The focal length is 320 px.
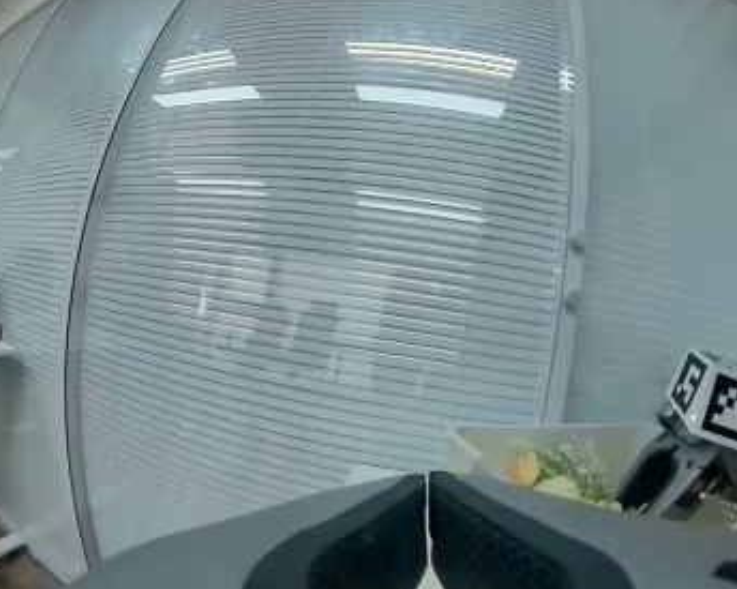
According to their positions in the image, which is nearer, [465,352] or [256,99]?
[465,352]

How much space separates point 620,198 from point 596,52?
375 mm

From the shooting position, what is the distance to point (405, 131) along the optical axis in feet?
1.897

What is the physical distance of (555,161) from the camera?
20.49 inches

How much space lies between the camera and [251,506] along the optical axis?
1.821 feet

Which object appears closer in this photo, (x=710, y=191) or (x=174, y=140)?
(x=710, y=191)

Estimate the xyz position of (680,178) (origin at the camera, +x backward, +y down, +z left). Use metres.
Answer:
(-0.465, -0.262, -0.623)

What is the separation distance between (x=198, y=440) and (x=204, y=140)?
0.623m

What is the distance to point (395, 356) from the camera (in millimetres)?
535

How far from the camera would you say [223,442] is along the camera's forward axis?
581 millimetres

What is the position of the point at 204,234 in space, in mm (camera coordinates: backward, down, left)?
(-633, -122, 328)

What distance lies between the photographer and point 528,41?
558 mm

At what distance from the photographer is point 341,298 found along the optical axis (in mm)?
564

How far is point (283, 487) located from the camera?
21.57 inches

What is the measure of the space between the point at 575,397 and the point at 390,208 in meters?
0.468

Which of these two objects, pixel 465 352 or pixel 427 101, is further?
pixel 427 101

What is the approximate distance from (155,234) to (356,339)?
501 millimetres

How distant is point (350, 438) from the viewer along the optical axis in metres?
0.534

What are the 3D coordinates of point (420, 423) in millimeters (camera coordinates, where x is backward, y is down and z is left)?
(-514, 218, -85)

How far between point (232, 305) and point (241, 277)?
0.054 metres

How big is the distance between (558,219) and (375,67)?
0.476 m
